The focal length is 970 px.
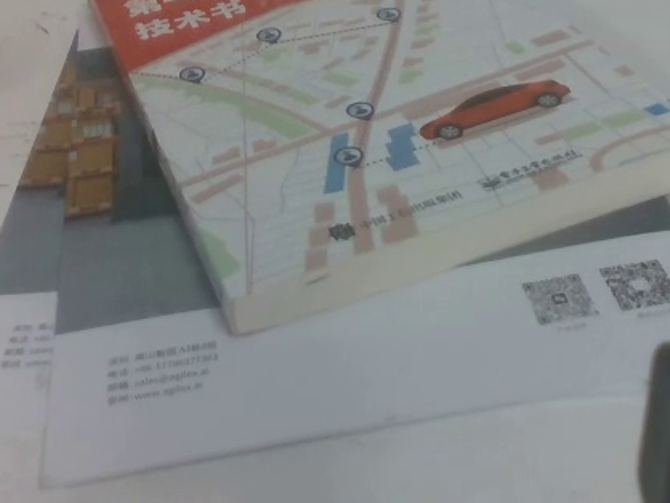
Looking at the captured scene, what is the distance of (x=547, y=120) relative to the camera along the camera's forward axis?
0.34 metres

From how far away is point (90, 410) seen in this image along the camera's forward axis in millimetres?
281

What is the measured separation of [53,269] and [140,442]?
0.09m

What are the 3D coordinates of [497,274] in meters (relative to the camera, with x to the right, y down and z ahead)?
(0.052, 0.007, 0.309)

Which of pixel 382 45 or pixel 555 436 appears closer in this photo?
pixel 555 436

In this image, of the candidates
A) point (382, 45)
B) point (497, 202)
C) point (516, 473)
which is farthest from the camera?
point (382, 45)

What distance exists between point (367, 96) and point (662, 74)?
0.13 meters

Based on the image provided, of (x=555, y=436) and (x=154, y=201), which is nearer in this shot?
(x=555, y=436)

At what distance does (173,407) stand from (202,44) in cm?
17.7

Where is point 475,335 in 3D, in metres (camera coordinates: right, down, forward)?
(0.042, 0.025, 0.291)

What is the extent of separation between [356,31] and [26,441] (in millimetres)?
210

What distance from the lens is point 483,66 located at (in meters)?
0.37

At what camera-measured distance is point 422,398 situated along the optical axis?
275 millimetres

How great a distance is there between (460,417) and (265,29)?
20.3cm

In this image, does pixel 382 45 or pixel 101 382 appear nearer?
pixel 101 382

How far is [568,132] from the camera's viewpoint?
330 mm

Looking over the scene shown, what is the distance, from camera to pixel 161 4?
42.7 centimetres

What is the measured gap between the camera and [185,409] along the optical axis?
278 millimetres

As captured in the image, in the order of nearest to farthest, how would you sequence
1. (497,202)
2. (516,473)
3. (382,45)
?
(516,473), (497,202), (382,45)

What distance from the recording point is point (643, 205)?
328 mm

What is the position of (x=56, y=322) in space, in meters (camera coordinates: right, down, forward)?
(-0.088, 0.023, 0.309)

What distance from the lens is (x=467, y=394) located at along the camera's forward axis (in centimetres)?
27.4

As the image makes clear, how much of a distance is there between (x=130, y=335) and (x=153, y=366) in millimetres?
16
